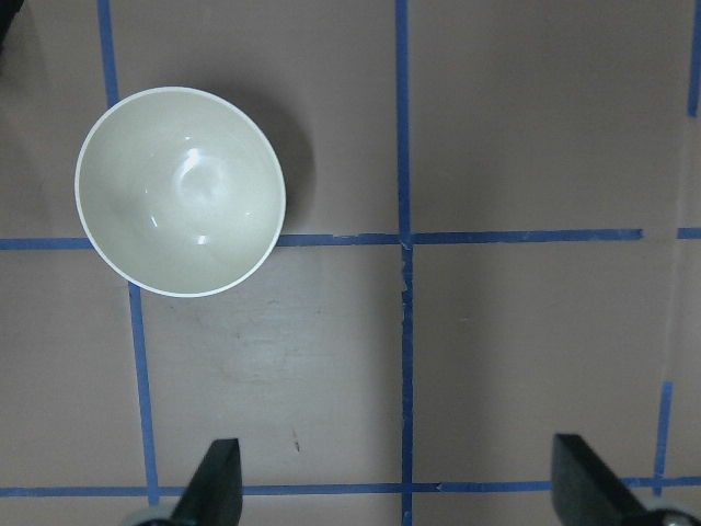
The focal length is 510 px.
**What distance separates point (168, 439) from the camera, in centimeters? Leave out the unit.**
47.7

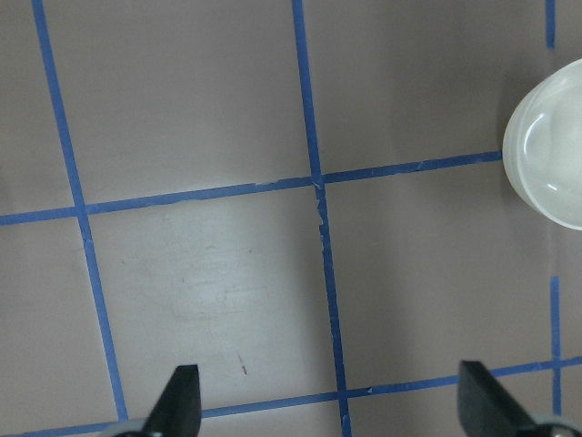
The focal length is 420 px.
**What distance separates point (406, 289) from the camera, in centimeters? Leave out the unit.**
45.0

